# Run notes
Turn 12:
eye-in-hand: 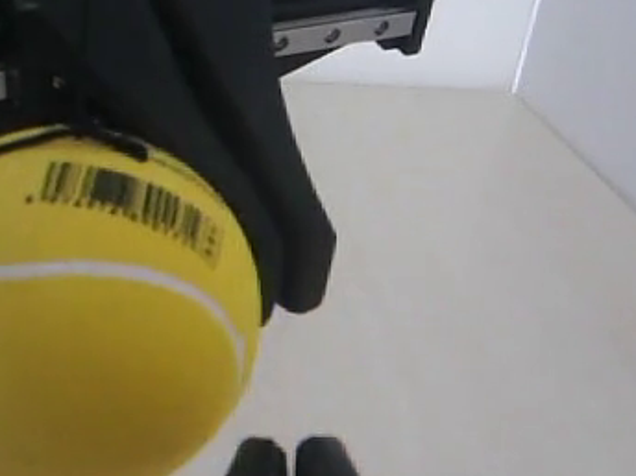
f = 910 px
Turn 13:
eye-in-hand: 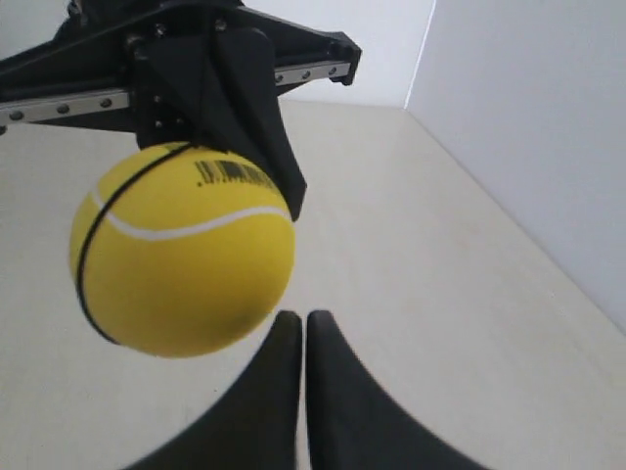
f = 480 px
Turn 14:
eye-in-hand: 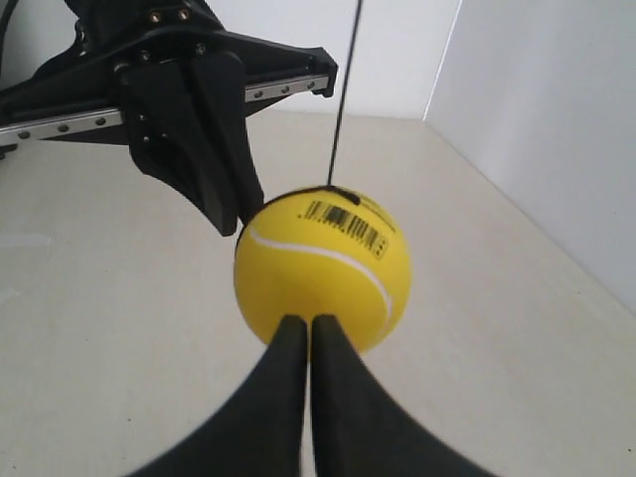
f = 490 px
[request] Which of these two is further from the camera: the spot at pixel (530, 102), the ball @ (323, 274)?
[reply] The spot at pixel (530, 102).
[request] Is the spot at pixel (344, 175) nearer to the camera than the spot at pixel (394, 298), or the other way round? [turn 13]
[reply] The spot at pixel (394, 298).
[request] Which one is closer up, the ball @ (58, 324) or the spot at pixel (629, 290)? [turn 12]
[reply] The ball @ (58, 324).
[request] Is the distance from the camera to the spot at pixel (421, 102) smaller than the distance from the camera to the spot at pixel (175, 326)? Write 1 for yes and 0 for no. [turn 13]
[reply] 0
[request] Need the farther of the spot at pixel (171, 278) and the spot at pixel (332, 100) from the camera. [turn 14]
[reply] The spot at pixel (332, 100).
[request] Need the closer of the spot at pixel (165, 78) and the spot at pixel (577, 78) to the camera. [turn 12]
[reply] The spot at pixel (165, 78).
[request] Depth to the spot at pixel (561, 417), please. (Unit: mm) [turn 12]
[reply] 464 millimeters.
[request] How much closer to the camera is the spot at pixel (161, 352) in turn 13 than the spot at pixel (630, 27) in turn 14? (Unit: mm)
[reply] 428 millimeters.
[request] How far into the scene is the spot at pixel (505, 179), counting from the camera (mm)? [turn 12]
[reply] 726 millimeters.
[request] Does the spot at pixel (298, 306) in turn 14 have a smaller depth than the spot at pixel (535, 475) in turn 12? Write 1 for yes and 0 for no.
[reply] 1
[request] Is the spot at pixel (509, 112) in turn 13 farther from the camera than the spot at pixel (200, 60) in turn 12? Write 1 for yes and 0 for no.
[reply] 1
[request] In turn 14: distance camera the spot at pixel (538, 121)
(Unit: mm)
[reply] 683 millimeters.
